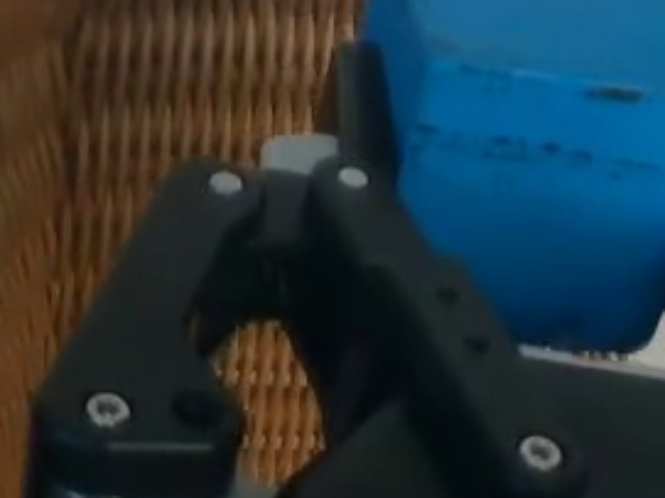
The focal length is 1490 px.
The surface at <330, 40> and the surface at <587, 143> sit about 21 centimeters from each other.
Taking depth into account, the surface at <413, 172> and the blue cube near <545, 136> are 2 centimeters apart.
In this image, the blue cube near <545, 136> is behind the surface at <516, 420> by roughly 5 centimeters.
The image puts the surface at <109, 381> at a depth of 15 centimeters.
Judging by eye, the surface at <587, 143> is 19 centimeters from the camera.
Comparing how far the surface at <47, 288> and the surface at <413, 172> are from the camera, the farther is the surface at <47, 288>.
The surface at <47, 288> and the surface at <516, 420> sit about 30 centimeters from each other.
